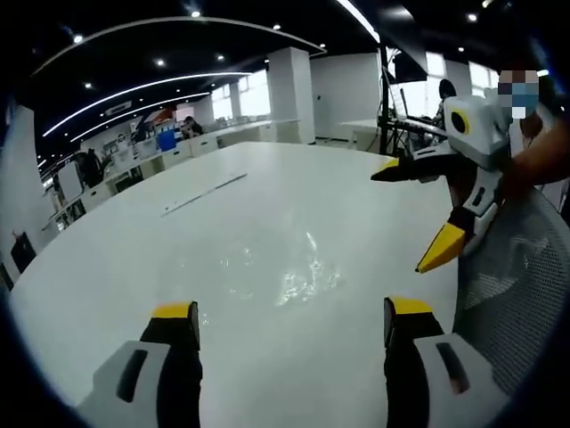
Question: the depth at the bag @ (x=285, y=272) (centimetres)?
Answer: It's roughly 23.5 centimetres from the lens.

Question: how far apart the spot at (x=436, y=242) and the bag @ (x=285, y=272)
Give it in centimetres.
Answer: Straight line: 17.9 centimetres.

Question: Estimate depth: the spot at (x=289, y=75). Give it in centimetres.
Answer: 354.8 centimetres, roughly.

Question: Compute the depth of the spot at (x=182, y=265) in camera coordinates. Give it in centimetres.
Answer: Estimated at 25.3 centimetres.

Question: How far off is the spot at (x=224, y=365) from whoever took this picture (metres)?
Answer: Close to 0.130 metres.

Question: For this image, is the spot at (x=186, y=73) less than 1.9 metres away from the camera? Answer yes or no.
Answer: No

